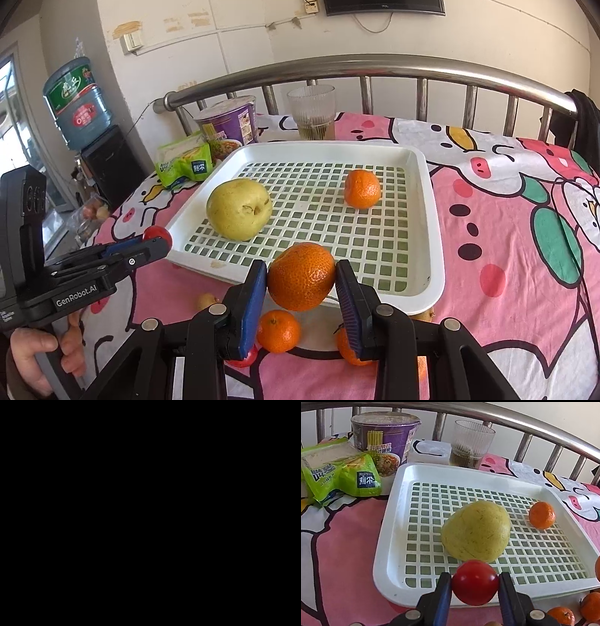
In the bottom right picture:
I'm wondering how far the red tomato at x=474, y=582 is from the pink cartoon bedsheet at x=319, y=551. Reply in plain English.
The 3D distance between the pink cartoon bedsheet at x=319, y=551 and the red tomato at x=474, y=582 comes to 191 mm.

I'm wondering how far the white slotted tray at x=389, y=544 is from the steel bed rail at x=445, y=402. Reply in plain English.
The 3D distance between the steel bed rail at x=445, y=402 and the white slotted tray at x=389, y=544 comes to 468 mm.

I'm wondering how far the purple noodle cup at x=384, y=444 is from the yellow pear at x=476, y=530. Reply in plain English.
The 3D distance between the yellow pear at x=476, y=530 and the purple noodle cup at x=384, y=444 comes to 225 mm.

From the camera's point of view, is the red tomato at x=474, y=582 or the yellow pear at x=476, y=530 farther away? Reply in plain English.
Of the yellow pear at x=476, y=530 and the red tomato at x=474, y=582, the more distant from the viewpoint is the yellow pear.

